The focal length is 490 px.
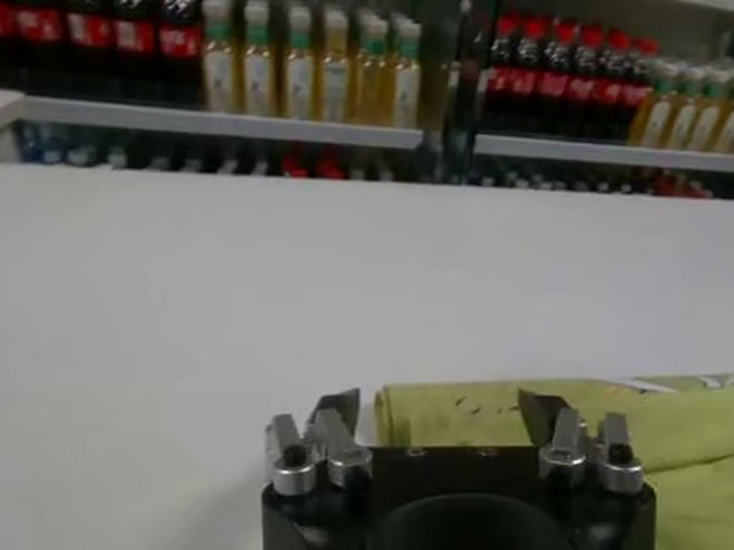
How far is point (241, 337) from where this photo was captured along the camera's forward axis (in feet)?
1.03

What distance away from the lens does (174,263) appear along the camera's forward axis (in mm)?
378

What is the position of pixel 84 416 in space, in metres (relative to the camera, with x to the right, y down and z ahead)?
(-0.137, 0.069, 0.251)

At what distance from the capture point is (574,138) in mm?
1121

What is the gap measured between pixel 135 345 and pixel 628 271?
1.333 feet

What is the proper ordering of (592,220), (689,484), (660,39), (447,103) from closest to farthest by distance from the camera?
(689,484) < (592,220) < (447,103) < (660,39)

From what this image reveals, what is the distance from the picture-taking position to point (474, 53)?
0.89 m

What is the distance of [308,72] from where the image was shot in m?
0.97

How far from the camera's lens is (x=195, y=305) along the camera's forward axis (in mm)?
336

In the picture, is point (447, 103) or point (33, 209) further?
point (447, 103)

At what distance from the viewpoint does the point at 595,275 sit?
42.7 cm

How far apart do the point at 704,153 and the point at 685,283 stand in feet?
3.16

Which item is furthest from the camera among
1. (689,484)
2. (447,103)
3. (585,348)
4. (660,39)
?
(660,39)

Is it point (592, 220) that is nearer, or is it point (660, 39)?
point (592, 220)

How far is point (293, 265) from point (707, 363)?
0.32m

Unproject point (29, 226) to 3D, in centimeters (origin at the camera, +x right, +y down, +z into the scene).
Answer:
(-25.9, -3.7, 40.3)

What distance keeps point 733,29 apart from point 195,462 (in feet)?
5.87

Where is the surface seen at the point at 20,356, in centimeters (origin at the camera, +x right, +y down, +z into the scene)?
(-18.7, 4.4, 28.3)

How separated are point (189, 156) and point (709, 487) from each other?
46.68 inches

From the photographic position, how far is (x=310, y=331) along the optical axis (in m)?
0.33

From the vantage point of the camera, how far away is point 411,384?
28.1 cm

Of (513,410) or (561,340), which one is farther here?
(561,340)

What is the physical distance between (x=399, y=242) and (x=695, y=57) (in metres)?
1.35
